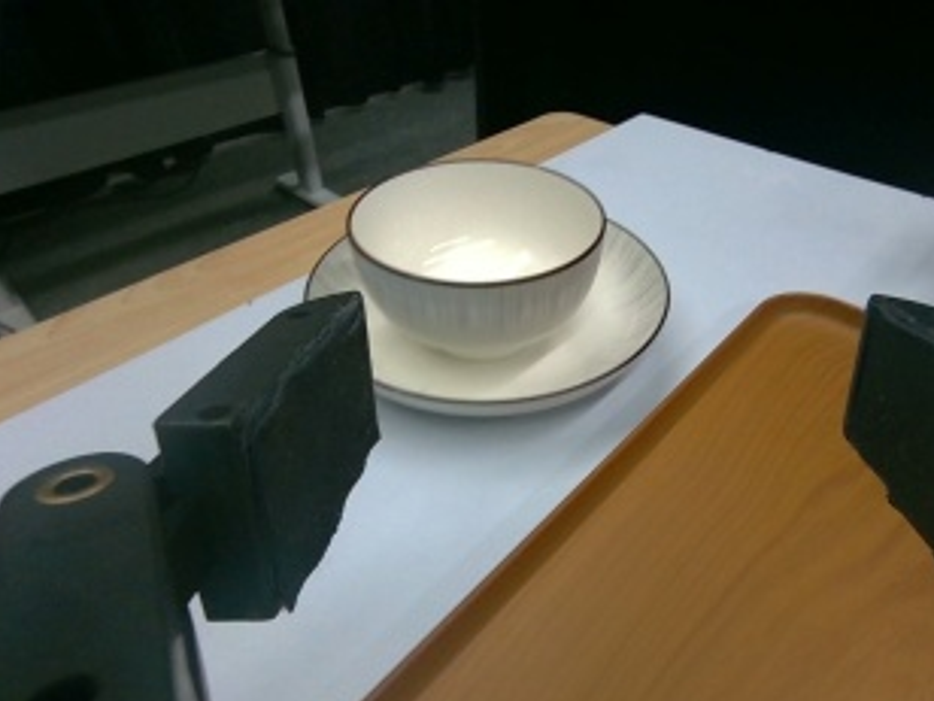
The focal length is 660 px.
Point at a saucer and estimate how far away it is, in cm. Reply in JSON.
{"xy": [568, 365], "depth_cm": 32.3}
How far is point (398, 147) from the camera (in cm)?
222.0
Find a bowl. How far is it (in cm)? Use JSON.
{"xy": [474, 232], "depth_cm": 35.3}
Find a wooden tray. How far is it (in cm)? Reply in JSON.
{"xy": [726, 596], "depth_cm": 23.6}
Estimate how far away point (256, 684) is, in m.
0.208
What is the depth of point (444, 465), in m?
0.282
